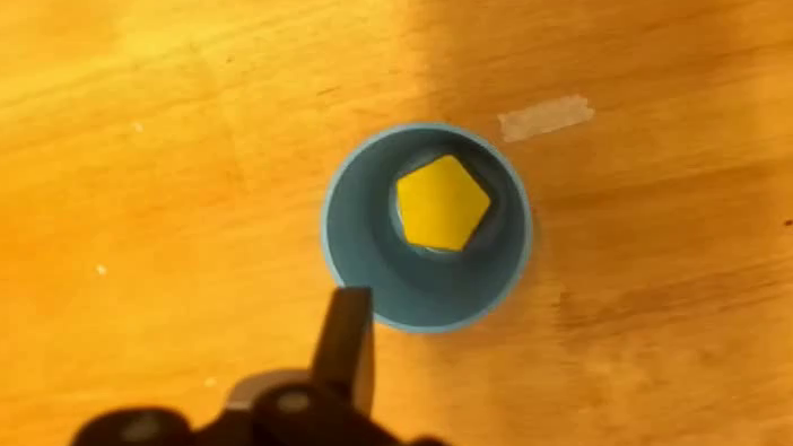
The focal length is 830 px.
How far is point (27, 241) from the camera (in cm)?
42.1
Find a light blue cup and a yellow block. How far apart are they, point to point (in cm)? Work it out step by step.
Light blue cup: pixel (429, 293), depth ≈ 35.5 cm
Yellow block: pixel (444, 204), depth ≈ 37.8 cm
Offset across the image ≈ 4.0 cm
Depth offset = 37.8 - 35.5 = 2.3 cm
Total distance = sqrt(offset across the image^2 + depth offset^2) = sqrt(4.0^2 + 2.3^2) = 4.6 cm
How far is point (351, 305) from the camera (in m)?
0.145
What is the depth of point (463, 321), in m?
0.321
